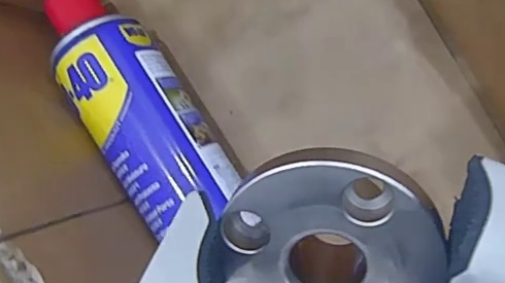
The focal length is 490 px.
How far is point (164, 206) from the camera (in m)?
0.290
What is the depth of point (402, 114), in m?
0.314
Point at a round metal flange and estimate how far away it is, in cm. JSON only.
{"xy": [335, 253], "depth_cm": 11.6}
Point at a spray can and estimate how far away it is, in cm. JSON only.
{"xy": [120, 83], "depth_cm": 28.4}
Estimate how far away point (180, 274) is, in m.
0.103
